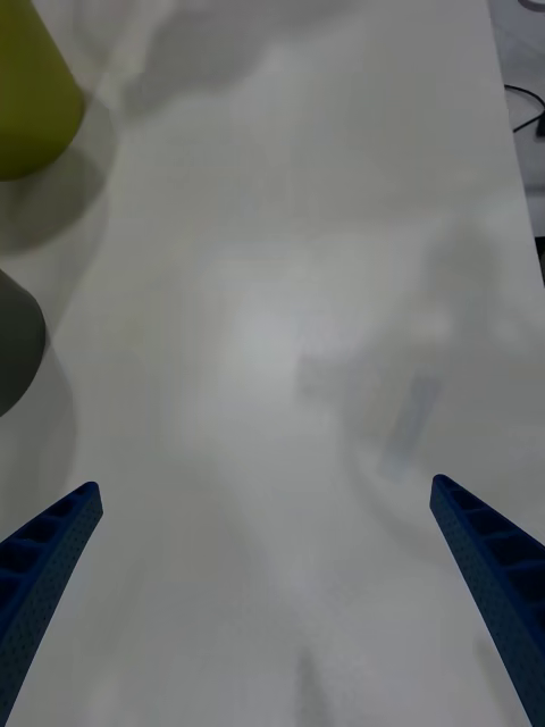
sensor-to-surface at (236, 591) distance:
317 mm
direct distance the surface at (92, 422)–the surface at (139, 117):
334 mm
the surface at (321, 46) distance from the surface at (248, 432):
397 mm
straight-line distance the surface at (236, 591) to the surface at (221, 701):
67 mm
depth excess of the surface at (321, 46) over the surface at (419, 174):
64 mm
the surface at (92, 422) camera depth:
387 mm
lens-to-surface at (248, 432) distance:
353 mm
